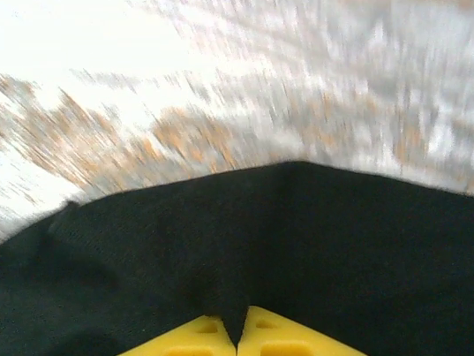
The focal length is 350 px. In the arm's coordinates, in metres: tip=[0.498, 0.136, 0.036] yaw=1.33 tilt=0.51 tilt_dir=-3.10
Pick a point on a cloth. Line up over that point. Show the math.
Cloth: at (394, 268)
Going straight down, the gripper lands at: (243, 309)
Gap right in the image ≈ 0.046 m
Gap up in the image ≈ 0.012 m
Image right, in the arm's axes = (cos(yaw), sin(yaw)) = (cos(1.33), sin(1.33)) = (0.238, 0.971)
Image up, in the arm's axes = (-sin(yaw), cos(yaw)) = (-0.971, 0.238)
Move = gap right · image right + gap up · image up = 0.046 · (0.238, 0.971) + 0.012 · (-0.971, 0.238) = (-0.001, 0.048) m
Target = tip + move = (0.498, 0.136) + (-0.001, 0.048) = (0.497, 0.184) m
Length of the move = √((-0.001)² + 0.048²) = 0.048 m
Lined up before moving (within 0.02 m)? 0.048 ≥ 0.02, so no
